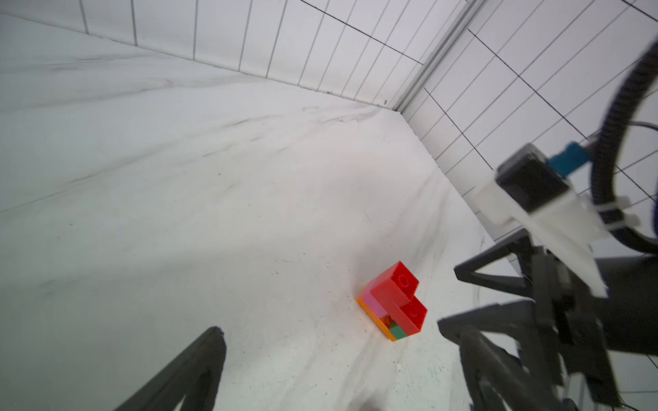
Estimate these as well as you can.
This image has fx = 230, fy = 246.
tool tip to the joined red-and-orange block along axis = 12.1 centimeters
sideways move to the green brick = 6.3 centimeters to the right
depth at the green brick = 26.5 centimeters
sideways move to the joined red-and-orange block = 5.1 centimeters to the right
